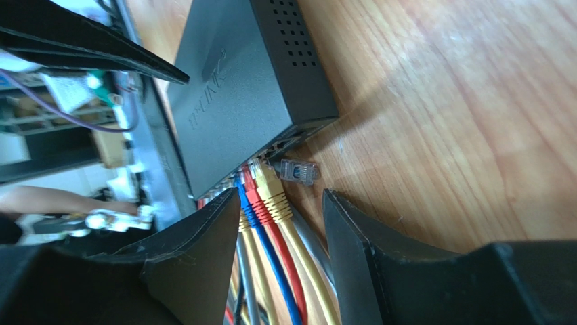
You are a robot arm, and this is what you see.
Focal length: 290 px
Is point (154, 107) or point (261, 264) the nearer one? Reply in plain English.

Comparing how far point (154, 107) and point (261, 264) are from the camera, the nearer is point (261, 264).

Let me check the distance from point (261, 264) to point (290, 91). Use centimetres. Reply in plain English.

A straight line from point (261, 264) to point (290, 91) would be 12.3 centimeters long.

what depth is point (312, 131) at
Use centimetres. Reply in plain English.

The z-distance from the camera to point (312, 131) is 13.8 centimeters.

Give me the depth of point (508, 267). Use centimetres. Reply in plain English.

In camera coordinates, point (508, 267) has a depth of 3.3 centimeters.

Is the separation between point (20, 49) and the camera under 10 centimeters?

no

In three-dimensional space, how far apart are point (78, 226) and point (154, 107) (centimetres)? Reply in plain English.

distance from point (78, 226) to point (154, 107) is roughly 58.0 centimeters

What distance is there between point (508, 267) and point (20, 49) (centimetres)? Reply in plain English.

The estimated distance from point (20, 49) to point (508, 267) is 19.0 centimeters.

